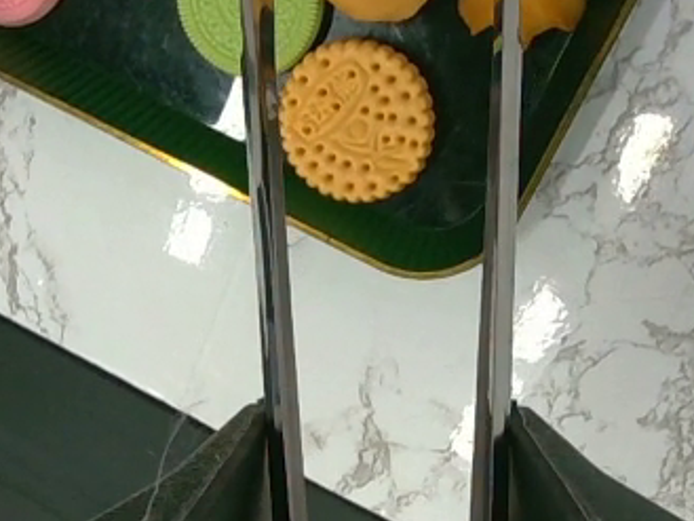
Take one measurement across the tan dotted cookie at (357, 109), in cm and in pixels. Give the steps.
True size ≈ 4.7 cm
Edge pixels: (357, 41), (357, 201)
Apparent size = 201 − 41 = 160 px
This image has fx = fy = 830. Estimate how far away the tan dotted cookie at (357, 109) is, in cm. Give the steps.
Distance = focal length × true size / apparent size = 830 × 4.7 / 160 = 24.4 cm
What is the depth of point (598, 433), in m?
0.280
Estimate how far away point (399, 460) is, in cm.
29.8
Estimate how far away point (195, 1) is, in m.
0.244
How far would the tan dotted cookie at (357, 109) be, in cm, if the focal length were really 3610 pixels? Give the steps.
Distance = focal length × true size / apparent size = 3610 × 4.7 / 160 = 106.0 cm
